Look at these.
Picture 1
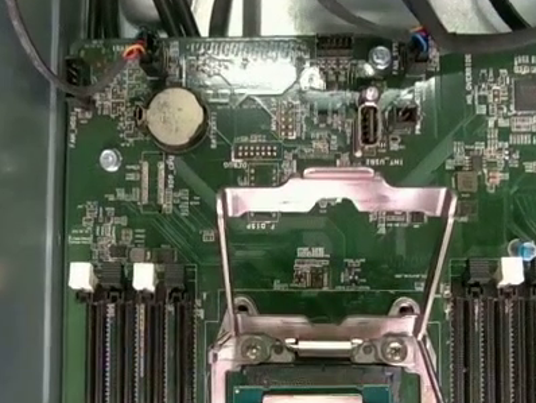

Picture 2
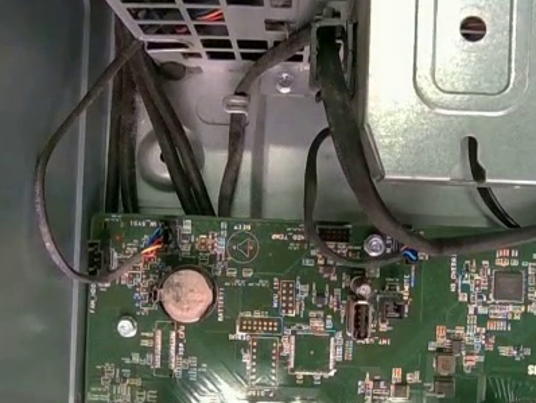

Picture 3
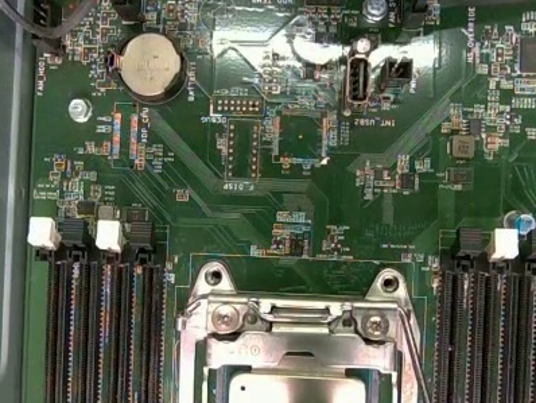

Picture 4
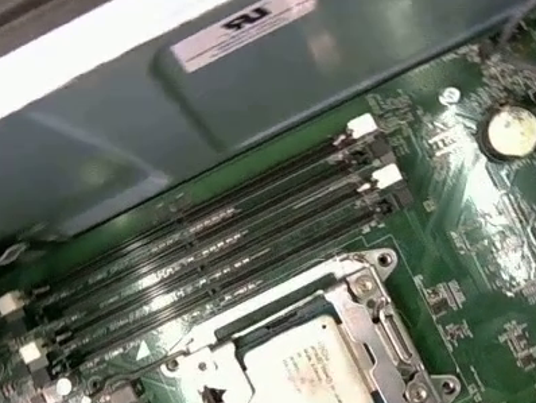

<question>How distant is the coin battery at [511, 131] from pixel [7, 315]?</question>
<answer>0.204 m</answer>
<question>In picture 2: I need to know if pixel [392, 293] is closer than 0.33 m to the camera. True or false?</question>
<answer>true</answer>
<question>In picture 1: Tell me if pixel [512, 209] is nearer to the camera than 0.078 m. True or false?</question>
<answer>false</answer>
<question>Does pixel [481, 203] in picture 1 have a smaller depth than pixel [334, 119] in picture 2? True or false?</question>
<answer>false</answer>
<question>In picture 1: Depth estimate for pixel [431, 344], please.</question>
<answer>0.178 m</answer>
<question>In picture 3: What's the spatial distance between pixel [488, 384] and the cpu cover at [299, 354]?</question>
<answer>0.059 m</answer>
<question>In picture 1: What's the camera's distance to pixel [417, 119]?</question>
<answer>0.179 m</answer>
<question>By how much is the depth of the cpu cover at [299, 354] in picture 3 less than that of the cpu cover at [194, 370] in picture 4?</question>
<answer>0.045 m</answer>
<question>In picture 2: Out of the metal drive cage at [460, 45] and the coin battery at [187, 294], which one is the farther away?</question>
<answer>the coin battery</answer>
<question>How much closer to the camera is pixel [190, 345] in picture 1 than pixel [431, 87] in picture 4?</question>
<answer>0.034 m</answer>
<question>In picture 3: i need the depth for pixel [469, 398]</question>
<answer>0.162 m</answer>
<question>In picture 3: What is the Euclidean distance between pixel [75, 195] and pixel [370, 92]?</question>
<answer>0.101 m</answer>
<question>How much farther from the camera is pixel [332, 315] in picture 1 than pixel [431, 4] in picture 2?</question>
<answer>0.055 m</answer>
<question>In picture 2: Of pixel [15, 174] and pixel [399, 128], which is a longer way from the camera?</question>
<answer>pixel [15, 174]</answer>
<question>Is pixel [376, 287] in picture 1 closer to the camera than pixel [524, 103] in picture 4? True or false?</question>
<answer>true</answer>
